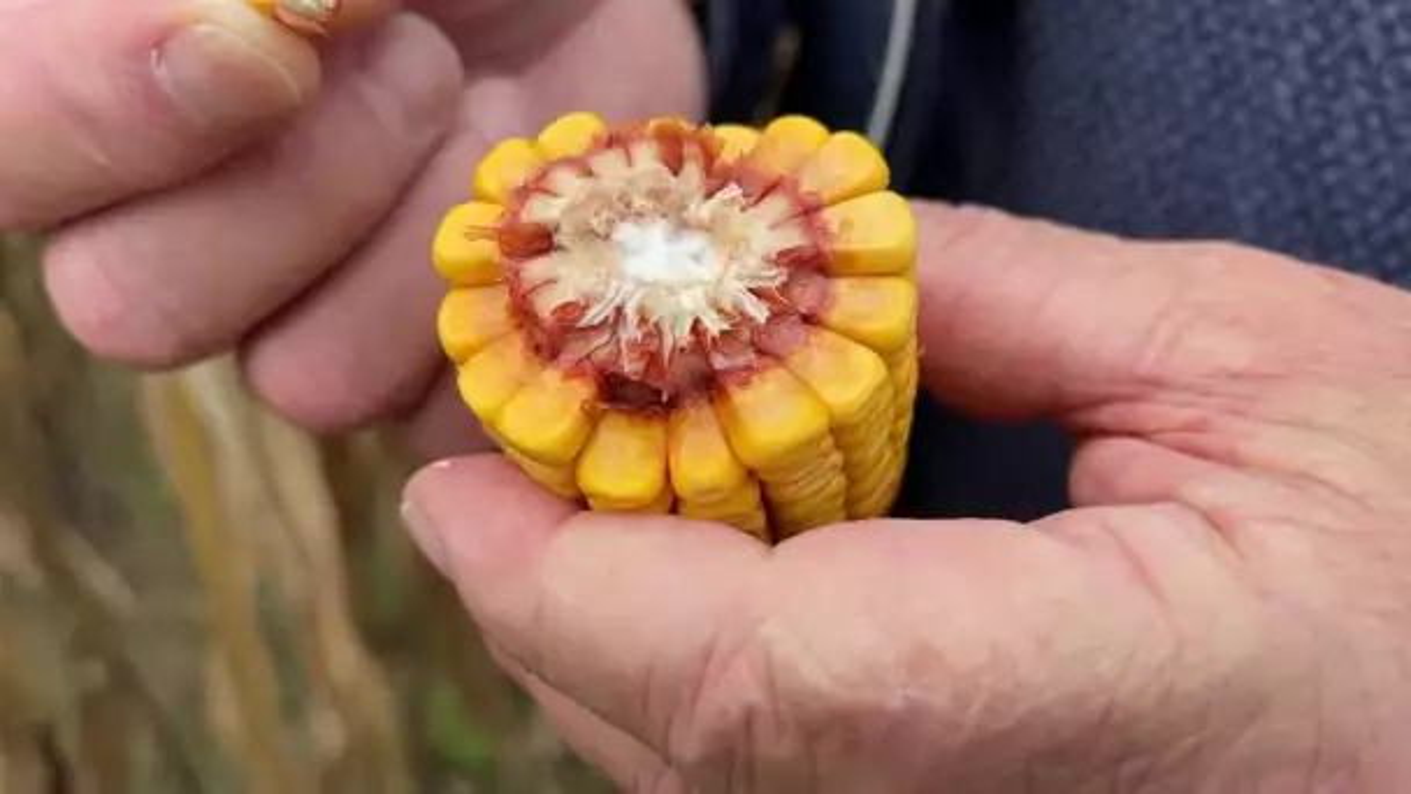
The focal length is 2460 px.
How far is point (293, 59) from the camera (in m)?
0.272
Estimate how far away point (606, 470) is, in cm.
25.3
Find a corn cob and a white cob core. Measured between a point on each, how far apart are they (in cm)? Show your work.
Corn cob: pixel (688, 319), depth ≈ 25.0 cm
White cob core: pixel (655, 254), depth ≈ 25.3 cm
Gap in the image plane ≈ 0.8 cm
Depth gap = 25.3 − 25.0 = 0.3 cm
Straight-line distance = √(gap in the image plane² + depth gap²) = √(0.8² + 0.3²) = 0.9 cm
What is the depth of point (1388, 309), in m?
0.285
